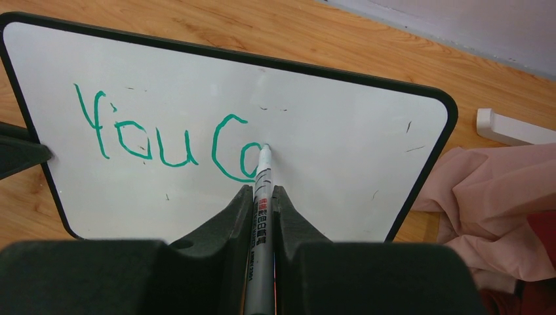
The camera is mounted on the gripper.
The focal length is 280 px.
- Depth comparison between the white marker at (x=260, y=216) and point (x=476, y=161): which is farther?
- I'd go with point (x=476, y=161).
- Determine whether point (x=285, y=202) is positioned at a distance of less than 5 centimeters from the camera. Answer yes or no.
- no
- Can you tell how far point (x=37, y=95) is from the camera in centimetres?
- Point (x=37, y=95) sits about 19.8 centimeters away.
- Work out how far point (x=449, y=87) is from the white marker at (x=260, y=216). Answer in centimetres.
- 40.9 centimeters
- If you measured from the camera, how much farther would point (x=504, y=155) be than point (x=146, y=298) in centimetres?
- Roughly 26.8 centimeters farther from the camera.
- is the camera less than 20 centimeters away from point (x=449, y=87)
Answer yes or no.
- no
- What is the depth value of point (x=342, y=111) in centimetres?
- Roughly 17.5 centimeters from the viewpoint.
